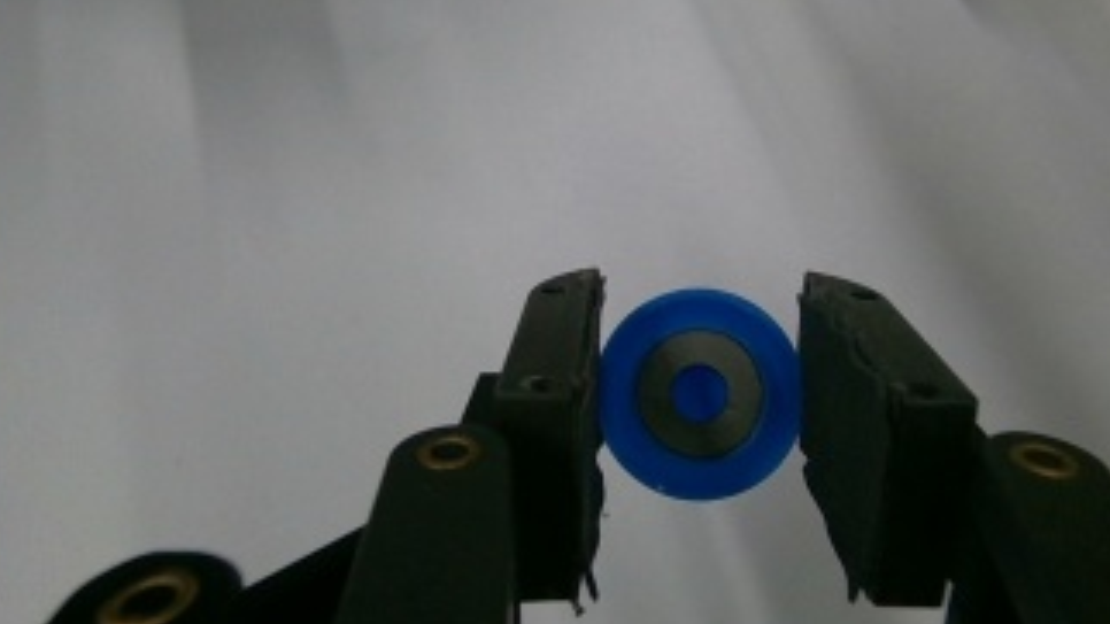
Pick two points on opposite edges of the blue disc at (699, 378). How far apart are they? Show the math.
Actual span ≈ 2.3 cm
Edge pixels: (699, 291), (699, 498)
Span in pixels = 498 - 291 = 207 px
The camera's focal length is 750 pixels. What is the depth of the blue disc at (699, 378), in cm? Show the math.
Distance from the camera = focal length * actual span / span in pixels = 750 * 2.3 / 207 = 8.3 cm
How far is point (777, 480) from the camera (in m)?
0.157
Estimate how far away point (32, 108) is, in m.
0.211
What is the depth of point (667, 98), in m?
0.194
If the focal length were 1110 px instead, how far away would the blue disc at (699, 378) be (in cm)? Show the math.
Distance from the camera = focal length * actual span / span in pixels = 1110 * 2.3 / 207 = 12.3 cm
